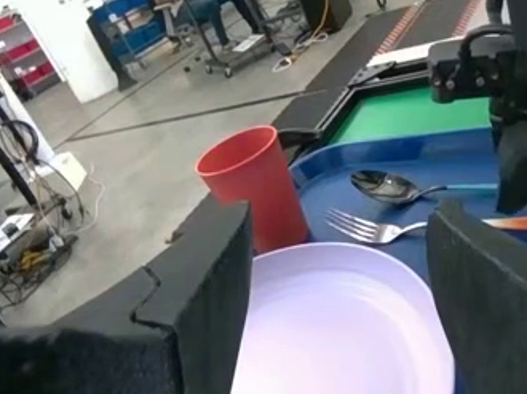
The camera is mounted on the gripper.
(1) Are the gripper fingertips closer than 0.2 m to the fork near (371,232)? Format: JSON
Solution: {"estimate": false}
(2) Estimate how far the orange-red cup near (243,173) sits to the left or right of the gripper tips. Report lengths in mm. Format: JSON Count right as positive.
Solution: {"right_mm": -54}
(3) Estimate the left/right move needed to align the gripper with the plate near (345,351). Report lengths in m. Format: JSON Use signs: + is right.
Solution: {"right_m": 0.027}
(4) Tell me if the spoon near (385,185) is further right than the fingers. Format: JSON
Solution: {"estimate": true}
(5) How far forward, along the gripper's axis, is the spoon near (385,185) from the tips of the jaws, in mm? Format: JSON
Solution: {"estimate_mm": 368}
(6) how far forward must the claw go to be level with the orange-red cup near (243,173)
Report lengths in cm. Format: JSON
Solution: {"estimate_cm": 31.5}
